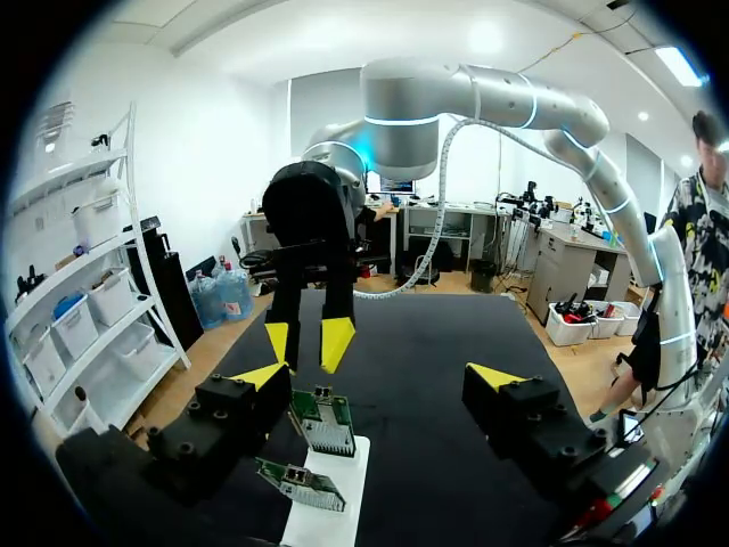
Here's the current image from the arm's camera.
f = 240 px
**For this image, is the small metal port located at x=321, y=398 less than 2 feet away from the camera?**
yep

**From where this photo was taken, how far away is the surface at x=351, y=117 (feet)?**
roughly 8.2 feet

**Depth-wise, how much farther is the surface at x=529, y=261 than the surface at x=441, y=470 (feet)?**
roughly 6.1 feet

**What's the camera's distance to the surface at x=350, y=82 (feet)?**
roughly 7.4 feet

**Can you measure the small metal port located at x=321, y=398 to the surface at x=529, y=261 (feet)?**
roughly 8.2 feet

**Could you estimate how far the surface at x=551, y=197 is from the camera (feet)?**
roughly 5.2 feet

**What's the depth of the surface at x=314, y=448 in this frame (feet)?**
roughly 0.8 feet

**From the camera, how far is the surface at x=398, y=186 (feet)?**
roughly 8.2 feet

